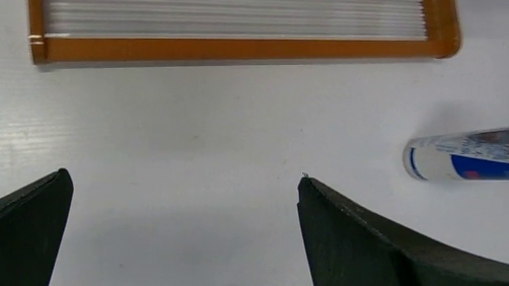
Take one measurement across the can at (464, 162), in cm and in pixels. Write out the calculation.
Real span ~ 4.8 cm
Opposite edges: (464, 133), (465, 179)
Span in the image = sqrt((465 - 464)**2 + (179 - 133)**2) = 46 px
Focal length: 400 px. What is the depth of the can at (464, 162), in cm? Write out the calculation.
Distance from the camera = focal length * real span / span in the image = 400 * 4.8 / 46 = 41.7 cm
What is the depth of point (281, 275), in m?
0.418
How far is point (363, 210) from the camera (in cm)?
10.7
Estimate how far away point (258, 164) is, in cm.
42.3
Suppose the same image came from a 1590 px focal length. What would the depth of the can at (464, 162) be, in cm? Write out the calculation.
Distance from the camera = focal length * real span / span in the image = 1590 * 4.8 / 46 = 165.9 cm
